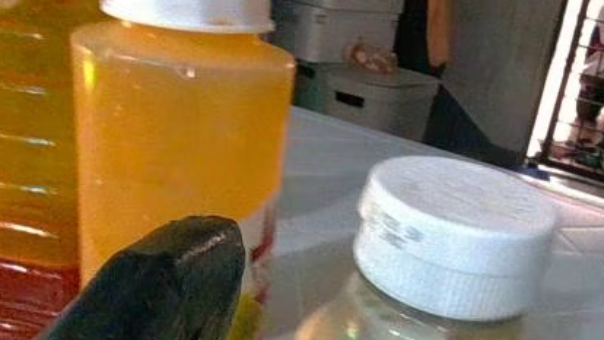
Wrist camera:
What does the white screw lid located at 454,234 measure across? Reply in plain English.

The white screw lid located at 454,234 has a width of 37mm.

